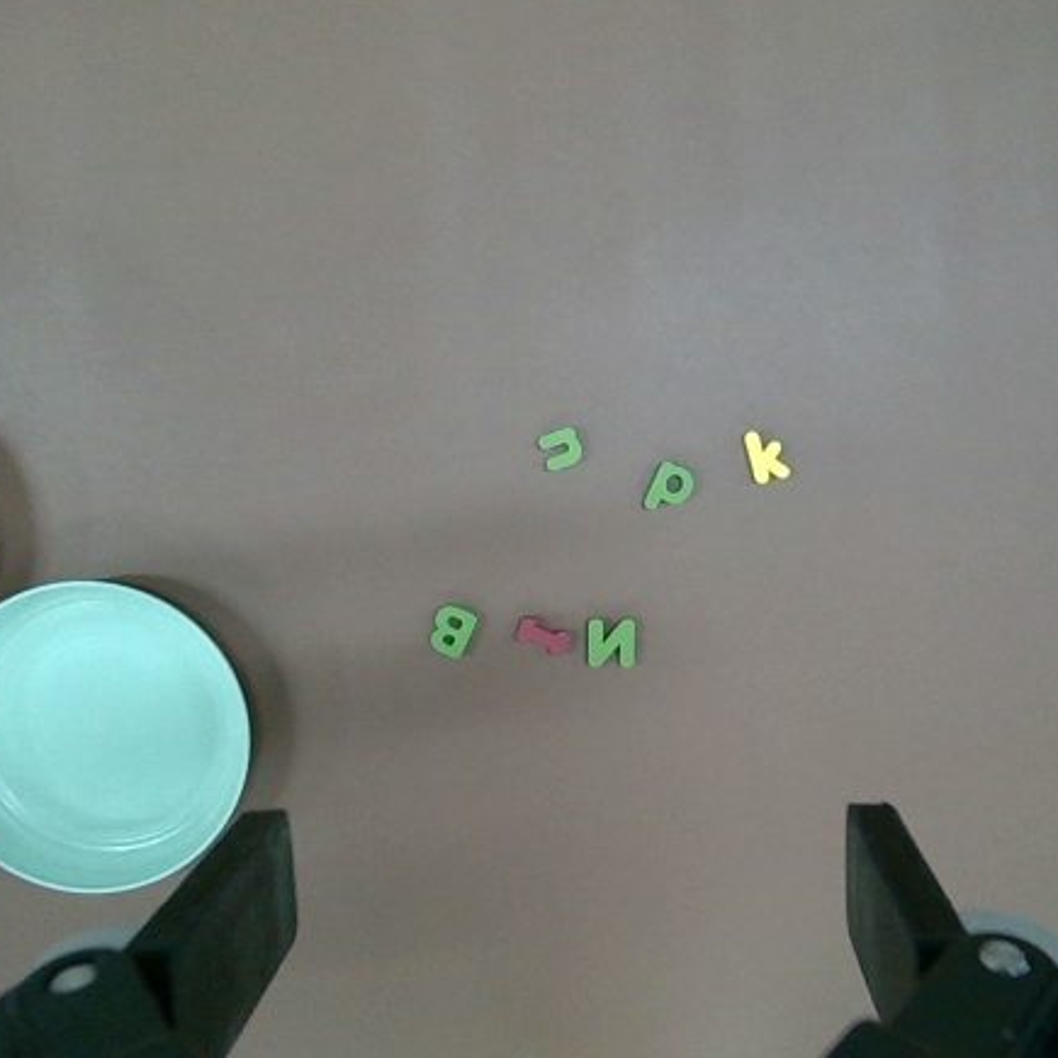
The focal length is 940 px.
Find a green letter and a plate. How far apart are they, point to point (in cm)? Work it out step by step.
Green letter: at (618, 643), depth ~ 60.5 cm
Plate: at (88, 716), depth ~ 59.7 cm
Gap in the image plane ~ 34.2 cm
Depth gap = 60.5 - 59.7 = 0.8 cm
Distance = sqrt(gap in the image plane**2 + depth gap**2) = sqrt(34.2**2 + 0.8**2) = 34.2 cm
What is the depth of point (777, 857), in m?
0.623
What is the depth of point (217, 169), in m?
0.580
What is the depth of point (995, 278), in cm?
59.5
